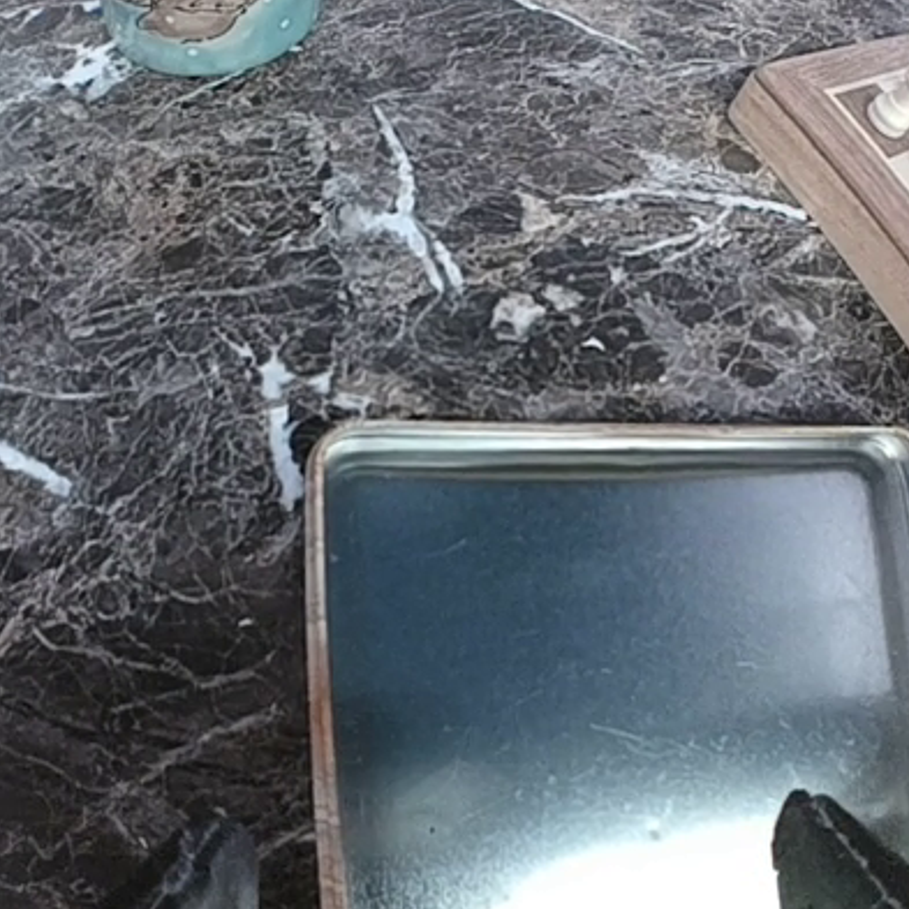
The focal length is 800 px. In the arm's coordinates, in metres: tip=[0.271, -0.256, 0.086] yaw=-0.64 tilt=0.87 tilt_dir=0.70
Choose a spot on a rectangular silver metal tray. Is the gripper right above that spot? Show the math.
Rectangular silver metal tray: pixel (593, 641)
Where the gripper would land: (427, 815)
Error right in the image ≈ 0.039 m
Error up in the image ≈ 0.040 m
Image right, in the arm's axes = (cos(yaw), sin(yaw)) = (cos(-0.64), sin(-0.64)) = (0.802, -0.597)
Image up, in the arm's axes = (-sin(yaw), cos(yaw)) = (0.597, 0.802)
Move = error right × image right + error up × image up = 0.039 × (0.802, -0.597) + 0.040 × (0.597, 0.802) = (0.055, 0.009) m
Goal = tip + move = (0.271, -0.256) + (0.055, 0.009) = (0.326, -0.247) m
Length of the move = √(0.055² + 0.009²) = 0.056 m
Lined up (within 0.02 m)? 0.056 ≥ 0.02, so no
